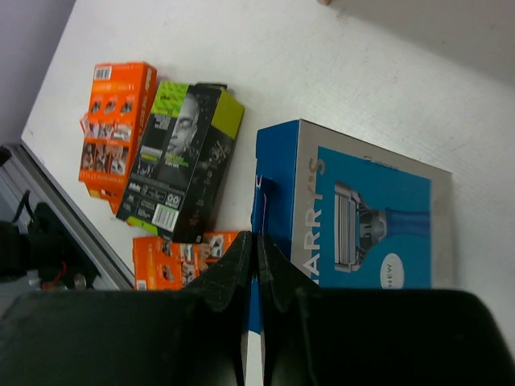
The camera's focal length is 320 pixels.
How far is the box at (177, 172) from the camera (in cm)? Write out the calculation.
Real size ~ 17.8 cm
Opposite edges: (157, 235), (206, 85)
Apparent size = sqrt((206 - 157)**2 + (235 - 85)**2) = 158 px
Depth = focal length * real size / apparent size = 320 * 17.8 / 158 = 36.1 cm
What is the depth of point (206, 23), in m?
0.431
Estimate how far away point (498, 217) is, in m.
0.276
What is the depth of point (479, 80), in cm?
28.6
